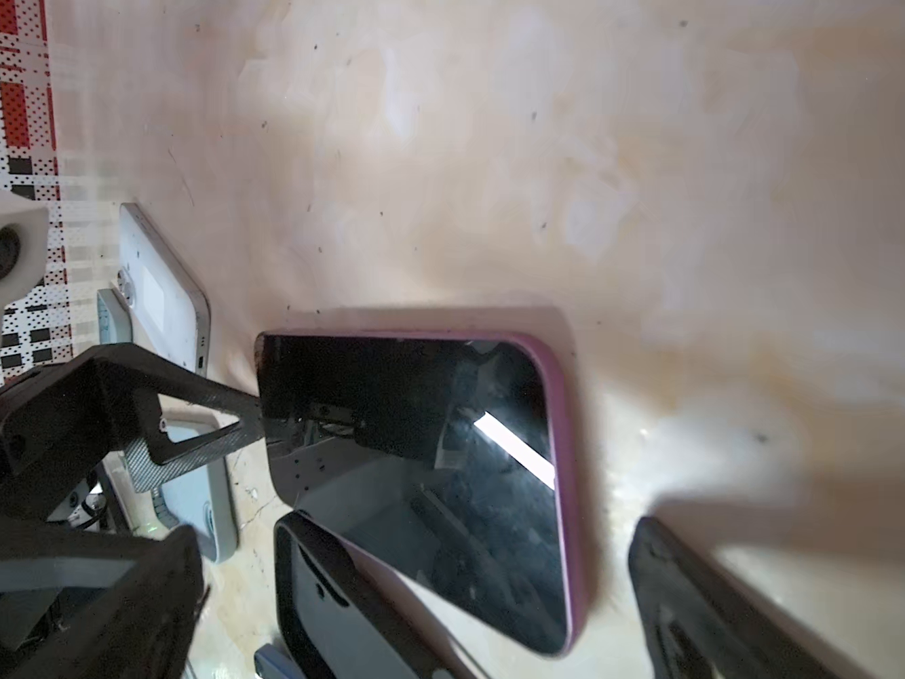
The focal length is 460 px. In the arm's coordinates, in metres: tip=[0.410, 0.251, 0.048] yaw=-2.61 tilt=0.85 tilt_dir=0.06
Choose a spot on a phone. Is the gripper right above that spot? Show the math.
Phone: pixel (454, 482)
Going straight down, the gripper lands at: (483, 501)
Error right in the picture ≈ -0.010 m
Error up in the picture ≈ 0.001 m
Picture right, in the arm's axes = (cos(yaw), sin(yaw)) = (cos(-2.61), sin(-2.61)) = (-0.862, -0.507)
Picture up, in the arm's axes = (-sin(yaw), cos(yaw)) = (0.507, -0.862)
Move = error right × picture right + error up × picture up = -0.010 × (-0.862, -0.507) + 0.001 × (0.507, -0.862) = (0.009, 0.004) m
New position = tip + move = (0.410, 0.251) + (0.009, 0.004) = (0.419, 0.255) m
Distance to move = √(0.009² + 0.004²) = 0.010 m
Lined up (within 0.02 m)? 0.010 < 0.02, so yes
